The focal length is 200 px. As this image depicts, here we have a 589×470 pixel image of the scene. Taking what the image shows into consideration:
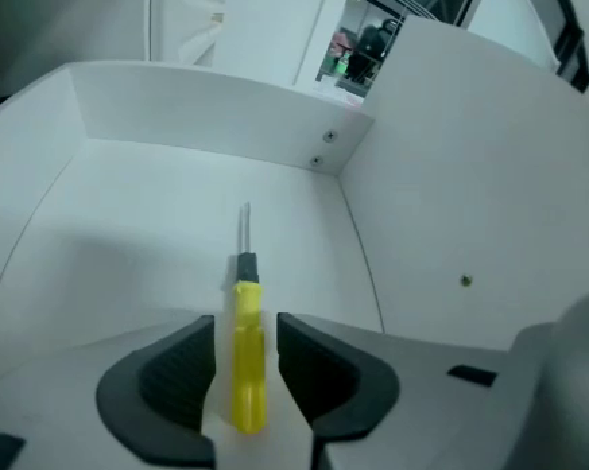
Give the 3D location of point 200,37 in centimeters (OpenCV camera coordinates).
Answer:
(-13.8, -33.3, 22.6)

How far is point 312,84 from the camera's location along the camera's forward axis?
904mm

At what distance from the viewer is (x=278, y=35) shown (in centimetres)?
67.4

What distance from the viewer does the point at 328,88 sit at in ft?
3.355

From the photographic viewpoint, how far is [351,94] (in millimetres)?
1109

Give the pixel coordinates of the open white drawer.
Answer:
[208, 116]

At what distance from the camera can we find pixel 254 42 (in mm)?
674

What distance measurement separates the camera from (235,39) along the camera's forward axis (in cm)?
64.2

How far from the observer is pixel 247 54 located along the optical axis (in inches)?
28.10

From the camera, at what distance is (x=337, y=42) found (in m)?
1.067

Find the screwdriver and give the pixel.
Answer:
(244, 313)
